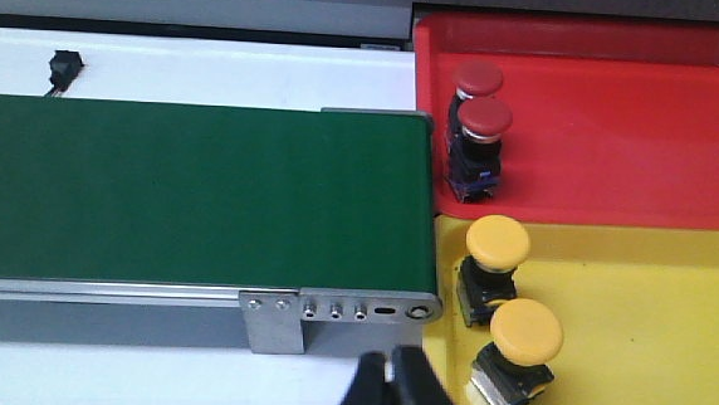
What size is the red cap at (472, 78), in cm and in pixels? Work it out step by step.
Actual size ≈ 3.4 cm
Edge pixels: (454, 78), (502, 78)
Apparent size = 502 - 454 = 48 px
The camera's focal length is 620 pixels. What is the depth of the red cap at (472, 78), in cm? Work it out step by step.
Distance = focal length · actual size / apparent size = 620 · 3.4 / 48 = 43.9 cm
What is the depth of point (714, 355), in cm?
40.0
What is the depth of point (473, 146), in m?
0.434
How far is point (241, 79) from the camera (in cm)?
55.8
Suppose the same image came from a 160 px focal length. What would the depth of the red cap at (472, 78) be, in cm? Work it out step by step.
Distance = focal length · actual size / apparent size = 160 · 3.4 / 48 = 11.3 cm
